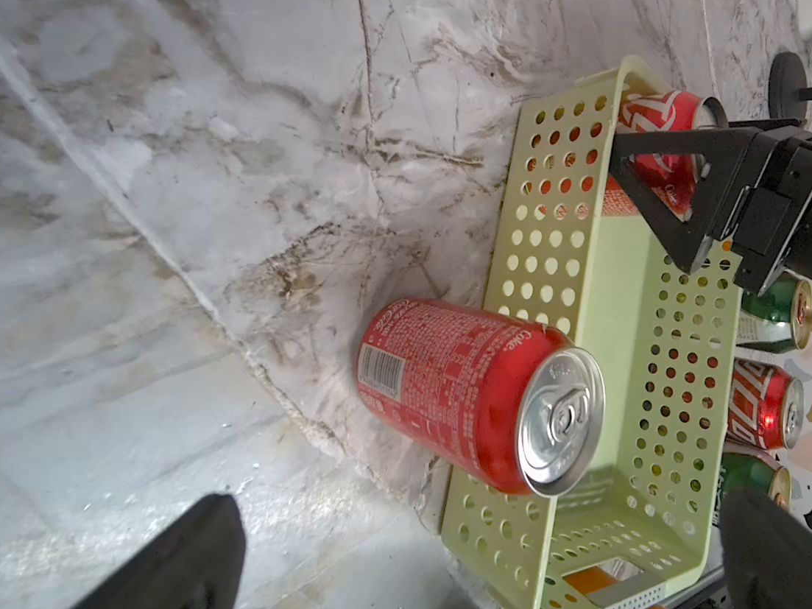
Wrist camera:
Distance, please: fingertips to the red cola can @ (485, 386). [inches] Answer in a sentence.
The Euclidean distance from the gripper fingertips to the red cola can @ (485, 386) is 4.0in.

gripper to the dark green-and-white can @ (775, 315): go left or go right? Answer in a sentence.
To center on the dark green-and-white can @ (775, 315), the arm must translate right.

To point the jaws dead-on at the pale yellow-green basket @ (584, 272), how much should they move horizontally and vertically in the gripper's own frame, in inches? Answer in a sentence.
To line the gripper up with the pale yellow-green basket @ (584, 272) in its own frame, it should move 2.1in to the right and 1.8in down.

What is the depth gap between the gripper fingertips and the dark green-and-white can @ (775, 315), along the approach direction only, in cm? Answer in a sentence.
In the pointing direction, the distance still to close between the jaws and the dark green-and-white can @ (775, 315) is 26.3cm.

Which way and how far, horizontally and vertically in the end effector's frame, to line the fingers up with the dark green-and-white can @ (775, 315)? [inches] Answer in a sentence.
To center the dark green-and-white can @ (775, 315) on the tool axis, the gripper moves 9.3in to the right and 5.7in down.

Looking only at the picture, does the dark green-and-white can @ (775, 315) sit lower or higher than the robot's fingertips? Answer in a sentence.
The dark green-and-white can @ (775, 315) is higher in the picture.

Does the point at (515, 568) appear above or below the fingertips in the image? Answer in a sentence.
The point at (515, 568) appears below the fingertips in the image.

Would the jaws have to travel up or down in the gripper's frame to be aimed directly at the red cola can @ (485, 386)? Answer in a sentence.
In the tool frame, the vertical direction toward the red cola can @ (485, 386) is down.

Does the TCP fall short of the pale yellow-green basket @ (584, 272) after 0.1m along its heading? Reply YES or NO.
YES

